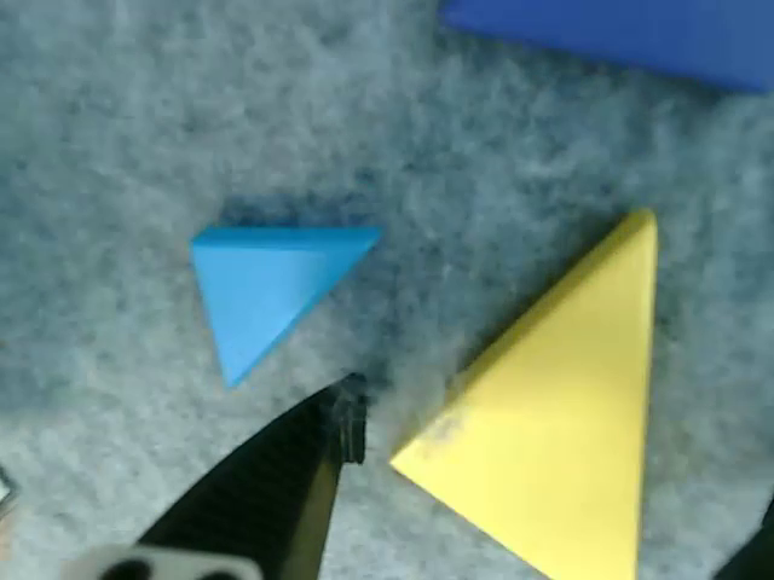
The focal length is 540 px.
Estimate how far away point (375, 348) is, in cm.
11.0
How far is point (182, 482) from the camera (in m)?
0.14
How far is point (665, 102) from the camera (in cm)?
8.4
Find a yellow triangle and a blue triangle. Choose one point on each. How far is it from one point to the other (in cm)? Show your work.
Yellow triangle: pixel (533, 453), depth ~ 10.9 cm
Blue triangle: pixel (264, 277), depth ~ 9.8 cm
Gap in the image plane ~ 6.2 cm
Depth gap = 10.9 - 9.8 = 1.1 cm
Total distance = sqrt(gap in the image plane**2 + depth gap**2) = sqrt(6.2**2 + 1.1**2) = 6.3 cm
